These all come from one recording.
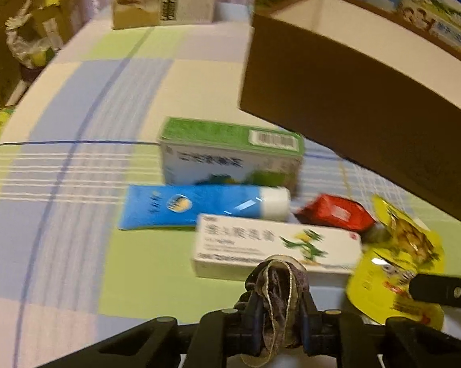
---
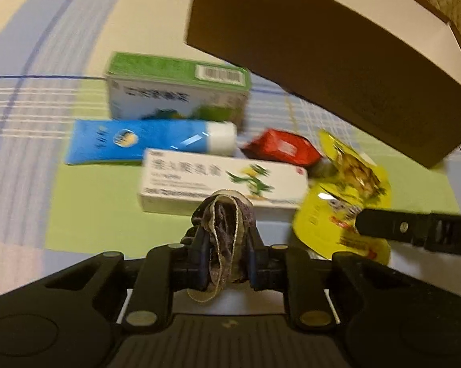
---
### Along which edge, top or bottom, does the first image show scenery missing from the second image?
top

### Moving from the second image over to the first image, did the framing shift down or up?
up

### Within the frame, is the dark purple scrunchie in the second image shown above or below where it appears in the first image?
above

